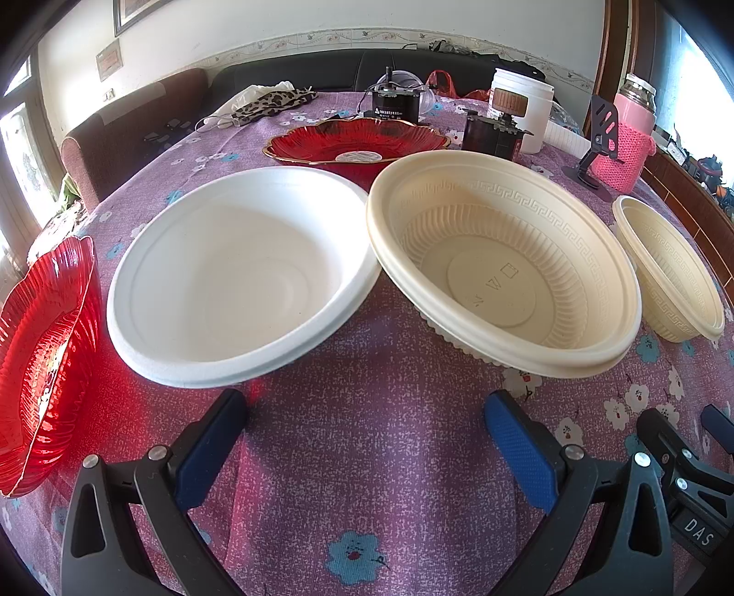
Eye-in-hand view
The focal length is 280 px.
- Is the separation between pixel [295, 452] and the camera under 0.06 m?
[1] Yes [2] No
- [2] No
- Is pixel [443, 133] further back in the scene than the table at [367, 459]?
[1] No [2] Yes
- [2] Yes
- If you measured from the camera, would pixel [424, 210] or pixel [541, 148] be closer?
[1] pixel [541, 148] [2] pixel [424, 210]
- [2] pixel [424, 210]
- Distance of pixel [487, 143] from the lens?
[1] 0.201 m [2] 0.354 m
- [1] 0.201 m
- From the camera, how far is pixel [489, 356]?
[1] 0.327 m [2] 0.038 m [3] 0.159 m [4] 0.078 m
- [4] 0.078 m
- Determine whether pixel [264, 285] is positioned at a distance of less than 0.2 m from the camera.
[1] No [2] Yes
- [2] Yes
